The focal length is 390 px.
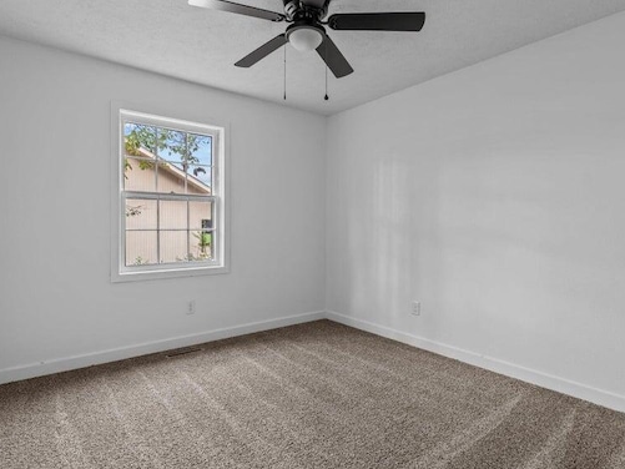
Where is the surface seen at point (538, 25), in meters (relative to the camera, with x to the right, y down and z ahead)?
(1.53, -1.42, 2.68)

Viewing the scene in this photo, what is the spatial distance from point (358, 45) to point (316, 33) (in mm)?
933

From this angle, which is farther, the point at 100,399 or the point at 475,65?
the point at 475,65

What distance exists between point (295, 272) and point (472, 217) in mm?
2040

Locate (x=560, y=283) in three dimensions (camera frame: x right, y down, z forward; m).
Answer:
(1.75, 0.35, 2.85)

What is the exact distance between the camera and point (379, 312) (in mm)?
4174

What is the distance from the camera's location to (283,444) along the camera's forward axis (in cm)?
210

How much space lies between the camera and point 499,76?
10.3ft

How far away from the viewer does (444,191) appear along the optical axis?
11.7 ft

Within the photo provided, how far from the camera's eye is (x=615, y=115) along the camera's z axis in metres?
2.58

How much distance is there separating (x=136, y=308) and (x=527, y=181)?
11.0 feet

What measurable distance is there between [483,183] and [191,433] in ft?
9.27

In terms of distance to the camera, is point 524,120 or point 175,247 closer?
point 524,120

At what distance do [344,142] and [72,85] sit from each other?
2764mm

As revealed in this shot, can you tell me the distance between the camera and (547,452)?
2102mm

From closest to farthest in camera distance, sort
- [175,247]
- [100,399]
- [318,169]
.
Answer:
[100,399] < [175,247] < [318,169]

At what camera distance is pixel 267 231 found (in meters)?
4.29

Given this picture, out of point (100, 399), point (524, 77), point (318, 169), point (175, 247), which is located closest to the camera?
point (100, 399)

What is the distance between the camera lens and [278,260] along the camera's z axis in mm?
4402

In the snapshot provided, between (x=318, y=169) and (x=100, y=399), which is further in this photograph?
(x=318, y=169)

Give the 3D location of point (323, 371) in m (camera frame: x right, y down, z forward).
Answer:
(0.08, 1.09, 3.14)

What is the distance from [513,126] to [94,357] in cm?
382

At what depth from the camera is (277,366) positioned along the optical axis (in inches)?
127
